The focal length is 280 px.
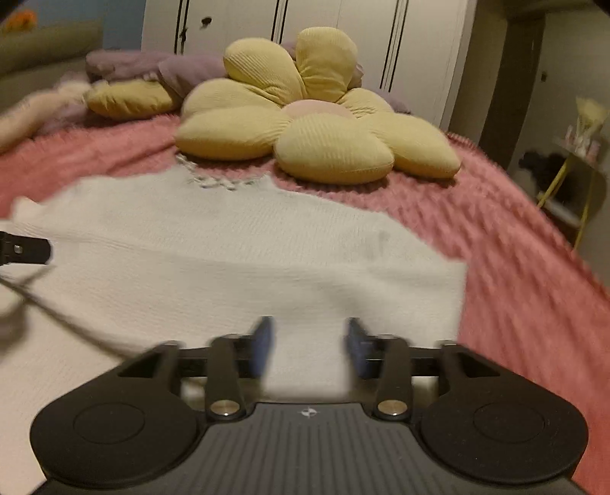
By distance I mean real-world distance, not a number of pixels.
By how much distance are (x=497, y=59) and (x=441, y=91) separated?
211.2 centimetres

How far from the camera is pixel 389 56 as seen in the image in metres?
1.463

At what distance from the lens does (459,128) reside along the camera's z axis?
9.706 feet

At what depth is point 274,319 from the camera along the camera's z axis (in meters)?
0.154

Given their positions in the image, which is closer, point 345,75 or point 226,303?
point 226,303

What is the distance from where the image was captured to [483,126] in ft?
9.317

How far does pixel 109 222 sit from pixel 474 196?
44.8 cm

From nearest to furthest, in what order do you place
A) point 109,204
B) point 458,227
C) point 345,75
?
point 109,204 < point 458,227 < point 345,75

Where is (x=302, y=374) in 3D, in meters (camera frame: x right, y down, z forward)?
(-0.003, 0.055, 0.126)

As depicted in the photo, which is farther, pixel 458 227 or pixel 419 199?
pixel 419 199

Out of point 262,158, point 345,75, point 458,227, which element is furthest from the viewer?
point 345,75

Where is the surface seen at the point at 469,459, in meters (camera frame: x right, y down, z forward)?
(0.029, 0.037, 0.036)

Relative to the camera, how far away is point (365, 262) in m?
0.198

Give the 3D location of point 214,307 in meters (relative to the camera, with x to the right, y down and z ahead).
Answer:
(-0.054, 0.029, 0.155)

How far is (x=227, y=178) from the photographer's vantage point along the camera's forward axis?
29.7cm

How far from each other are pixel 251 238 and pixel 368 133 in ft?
0.747

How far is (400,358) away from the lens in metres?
0.080

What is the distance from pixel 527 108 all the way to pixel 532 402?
10.413ft

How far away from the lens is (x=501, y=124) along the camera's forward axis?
7.980 feet

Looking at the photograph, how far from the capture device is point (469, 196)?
1.145ft

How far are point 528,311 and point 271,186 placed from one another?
27.0 centimetres

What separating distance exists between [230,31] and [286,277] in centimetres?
213.6
